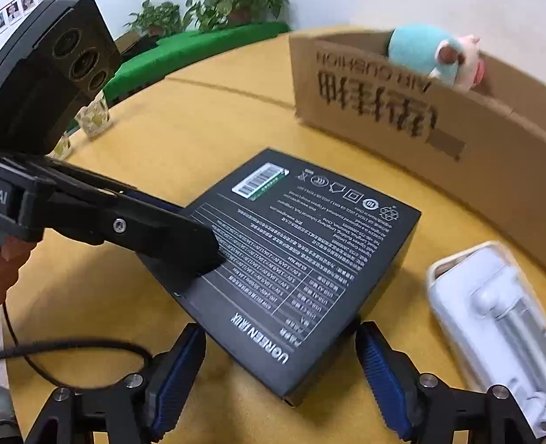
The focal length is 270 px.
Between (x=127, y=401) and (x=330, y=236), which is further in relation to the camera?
(x=330, y=236)

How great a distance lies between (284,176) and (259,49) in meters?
0.538

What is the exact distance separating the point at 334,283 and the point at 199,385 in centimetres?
8.5

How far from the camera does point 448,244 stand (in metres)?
0.146

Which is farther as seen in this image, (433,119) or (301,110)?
(301,110)

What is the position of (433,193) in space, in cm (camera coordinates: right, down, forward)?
(11.8, -2.4, 17.6)

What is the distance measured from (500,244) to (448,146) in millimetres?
78

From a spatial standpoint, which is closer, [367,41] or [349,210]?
[349,210]

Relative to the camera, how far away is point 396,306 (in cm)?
12.6

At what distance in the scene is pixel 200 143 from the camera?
26.0cm

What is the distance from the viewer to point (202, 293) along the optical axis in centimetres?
10.2

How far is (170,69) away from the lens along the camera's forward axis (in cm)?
81.6

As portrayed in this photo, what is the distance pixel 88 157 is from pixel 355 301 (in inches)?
15.00

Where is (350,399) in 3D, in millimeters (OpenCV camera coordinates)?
(35, 79, 99)

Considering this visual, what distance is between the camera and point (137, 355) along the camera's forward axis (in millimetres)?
128

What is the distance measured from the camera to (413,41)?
0.229 meters

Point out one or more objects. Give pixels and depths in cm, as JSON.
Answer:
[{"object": "white moulded tray", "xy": [504, 322], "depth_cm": 8.6}, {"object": "long cardboard carton", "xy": [499, 158], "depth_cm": 11.8}, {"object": "light blue plush toy", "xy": [425, 51], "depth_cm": 22.1}]

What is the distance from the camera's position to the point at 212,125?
283 mm
